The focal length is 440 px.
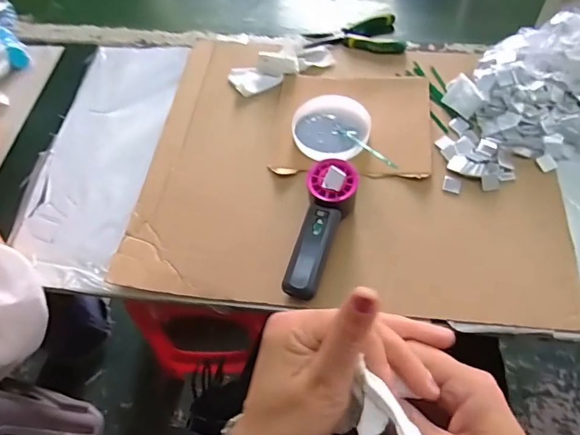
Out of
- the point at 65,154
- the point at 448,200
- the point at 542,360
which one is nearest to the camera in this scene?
the point at 448,200

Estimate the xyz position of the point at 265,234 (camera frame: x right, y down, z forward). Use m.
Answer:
(-0.027, 0.019, 0.514)

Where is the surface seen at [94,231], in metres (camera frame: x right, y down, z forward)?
(-0.235, 0.017, 0.547)

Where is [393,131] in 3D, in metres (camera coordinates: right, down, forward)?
(0.137, -0.113, 0.580)

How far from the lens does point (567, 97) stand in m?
0.579

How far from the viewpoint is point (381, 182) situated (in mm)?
544

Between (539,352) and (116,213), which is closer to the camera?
(116,213)

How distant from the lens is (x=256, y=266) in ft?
1.611

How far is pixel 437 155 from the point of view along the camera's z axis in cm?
55.8

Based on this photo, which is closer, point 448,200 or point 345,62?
point 448,200

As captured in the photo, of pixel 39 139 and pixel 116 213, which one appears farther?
pixel 39 139

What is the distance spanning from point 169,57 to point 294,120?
0.846 ft

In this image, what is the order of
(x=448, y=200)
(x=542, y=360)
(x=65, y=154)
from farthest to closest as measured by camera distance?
(x=542, y=360) → (x=65, y=154) → (x=448, y=200)

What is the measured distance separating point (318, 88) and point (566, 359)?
39.19 inches

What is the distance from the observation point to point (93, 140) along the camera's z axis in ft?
2.060

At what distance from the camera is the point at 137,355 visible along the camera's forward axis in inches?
46.60

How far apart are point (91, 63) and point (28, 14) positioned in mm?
184

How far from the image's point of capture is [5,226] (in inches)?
21.88

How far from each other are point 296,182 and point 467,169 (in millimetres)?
212

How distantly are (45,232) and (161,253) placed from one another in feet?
0.510

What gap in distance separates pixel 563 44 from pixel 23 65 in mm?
761

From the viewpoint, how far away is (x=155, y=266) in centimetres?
49.9

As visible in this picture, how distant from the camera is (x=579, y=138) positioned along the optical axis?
54.0cm
